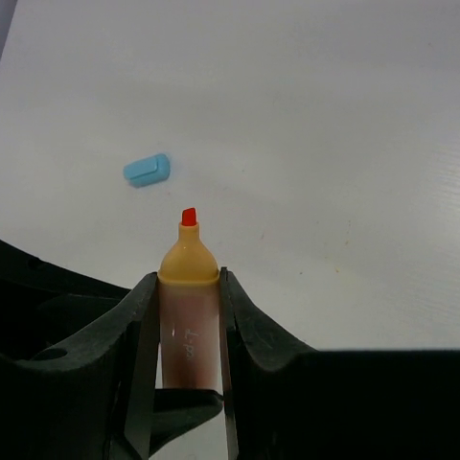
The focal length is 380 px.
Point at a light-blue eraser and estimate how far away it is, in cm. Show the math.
Position in the image: (151, 170)
Endpoints: (143, 159), (151, 183)
Apparent size = sqrt((151 - 143)^2 + (183 - 159)^2) = 25 px
True size: about 2.4 cm
Depth = focal length * true size / apparent size = 380 * 2.4 / 25 = 36.5 cm
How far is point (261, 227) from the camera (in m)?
0.309
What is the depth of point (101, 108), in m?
0.423
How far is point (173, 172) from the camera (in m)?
0.360
